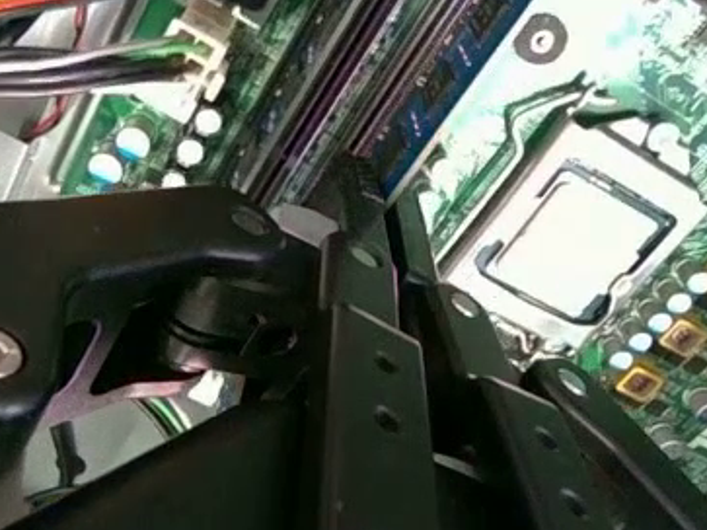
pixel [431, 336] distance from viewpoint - 12cm
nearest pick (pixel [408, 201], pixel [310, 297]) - pixel [310, 297]
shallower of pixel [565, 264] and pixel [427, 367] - pixel [427, 367]
